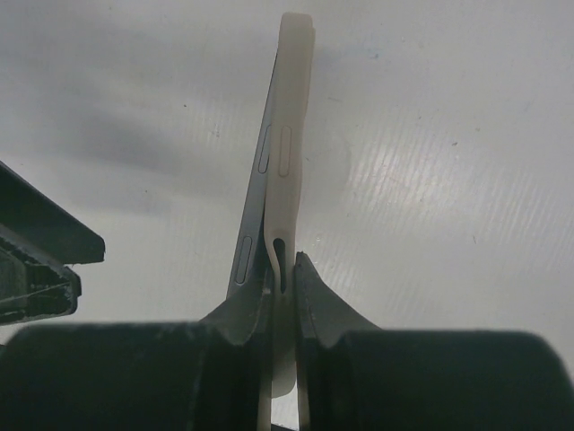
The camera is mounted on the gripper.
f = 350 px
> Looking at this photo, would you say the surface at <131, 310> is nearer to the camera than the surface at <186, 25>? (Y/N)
N.
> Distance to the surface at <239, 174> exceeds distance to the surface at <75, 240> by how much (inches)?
Approximately 3.1 inches.
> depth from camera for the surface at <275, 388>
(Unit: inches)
Approximately 4.6 inches.
